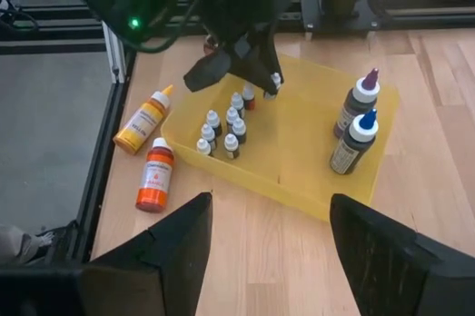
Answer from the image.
I need the bottle at (131, 137) lined up with the gripper without moving the gripper. Should I move it left or right, as it appears in the image?
Right
Moving left or right — which one takes the gripper away from the white cap at (232, 143)?
Right
gripper goes 57 cm forward, fingertips past the white cap at (232, 143)? (yes/no)
Yes
